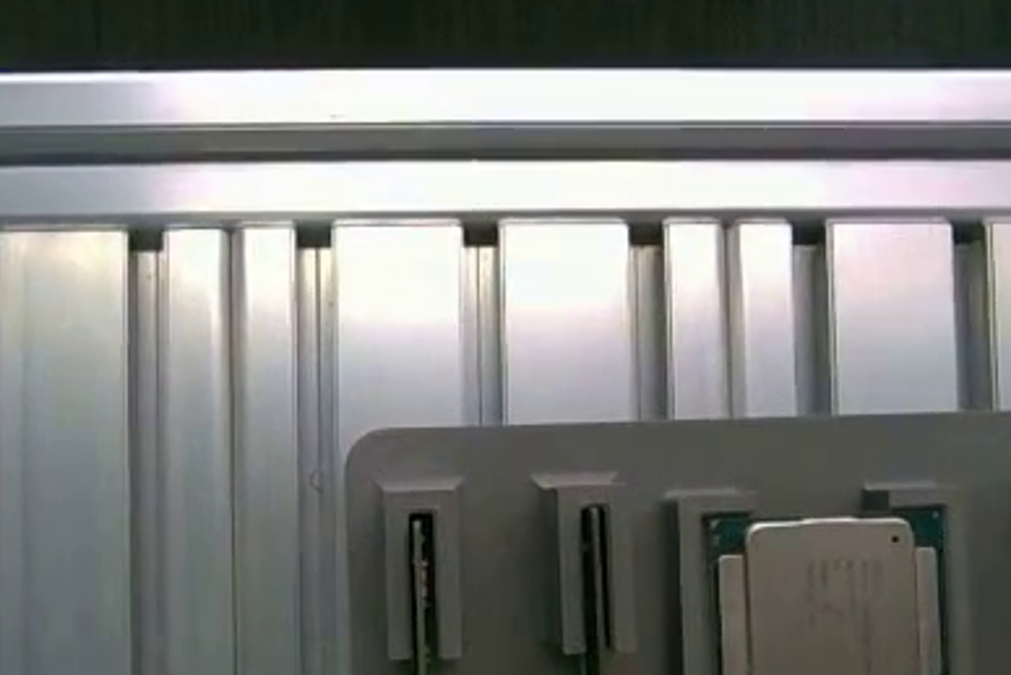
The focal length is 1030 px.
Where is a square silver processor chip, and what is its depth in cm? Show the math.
Location: (832, 579)
Edges: (750, 620), (919, 614)
Span in pixels = sqrt((919 - 750)**2 + (620 - 614)**2) = 169 px
Real span ~ 3.8 cm
Depth = focal length * real span / span in pixels = 1030 * 3.8 / 169 = 23.2 cm
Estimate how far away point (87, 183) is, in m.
0.24
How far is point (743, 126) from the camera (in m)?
0.25
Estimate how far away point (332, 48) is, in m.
1.10
